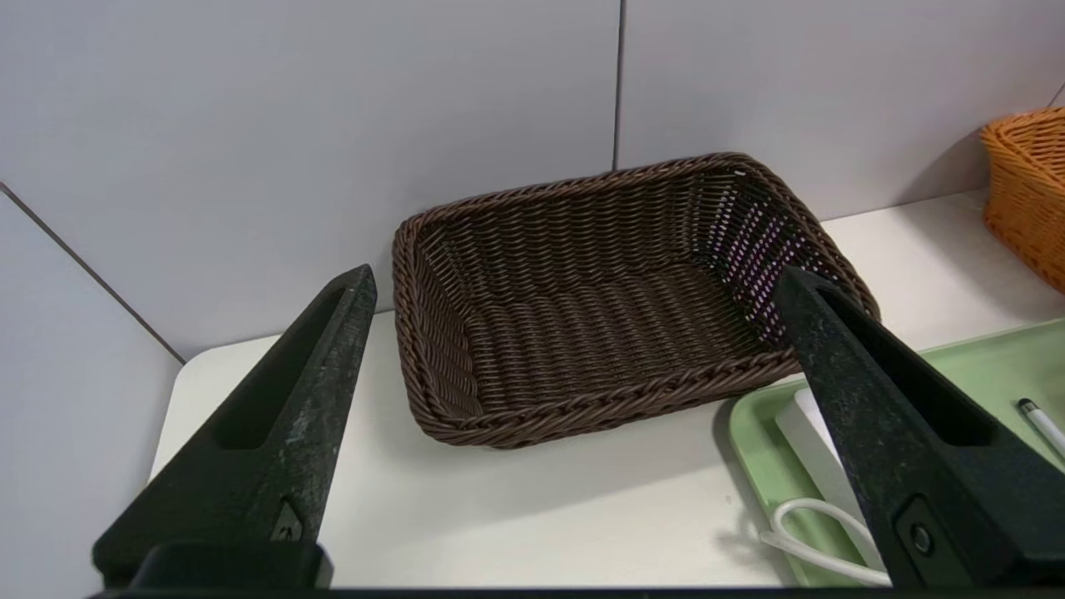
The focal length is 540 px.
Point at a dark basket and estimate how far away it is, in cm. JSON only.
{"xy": [598, 307], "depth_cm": 46.4}
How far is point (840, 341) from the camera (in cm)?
9.4
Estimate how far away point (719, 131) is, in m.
0.419
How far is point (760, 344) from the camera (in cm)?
42.5
